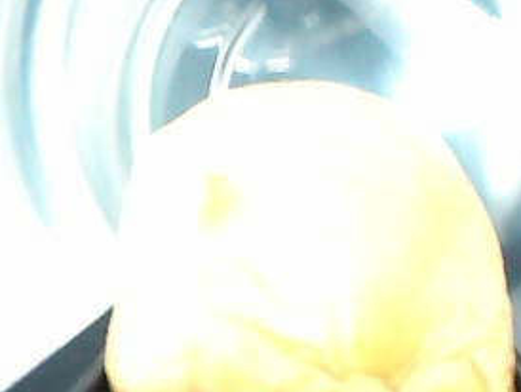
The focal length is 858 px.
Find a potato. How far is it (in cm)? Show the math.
Position in the image: (307, 330)
Endpoints: (109, 329), (512, 329)
Span in pixels = 512 − 109 = 403 px
Actual span ≈ 4.4 cm
Distance = focal length × actual span / span in pixels = 858 × 4.4 / 403 = 9.4 cm
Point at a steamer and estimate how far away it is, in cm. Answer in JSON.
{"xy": [444, 6], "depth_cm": 34.0}
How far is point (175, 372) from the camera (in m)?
0.09
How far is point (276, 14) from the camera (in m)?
0.34
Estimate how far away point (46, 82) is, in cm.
26.9
